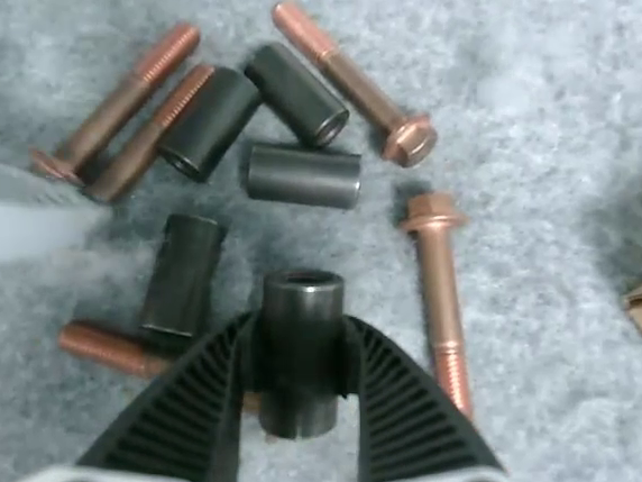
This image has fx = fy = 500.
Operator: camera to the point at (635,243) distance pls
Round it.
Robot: ~17cm
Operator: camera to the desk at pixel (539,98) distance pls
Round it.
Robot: ~18cm
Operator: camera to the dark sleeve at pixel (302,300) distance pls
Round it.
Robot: ~11cm
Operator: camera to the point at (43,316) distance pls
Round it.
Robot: ~15cm
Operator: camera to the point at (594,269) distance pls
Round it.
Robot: ~16cm
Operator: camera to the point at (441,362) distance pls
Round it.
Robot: ~15cm
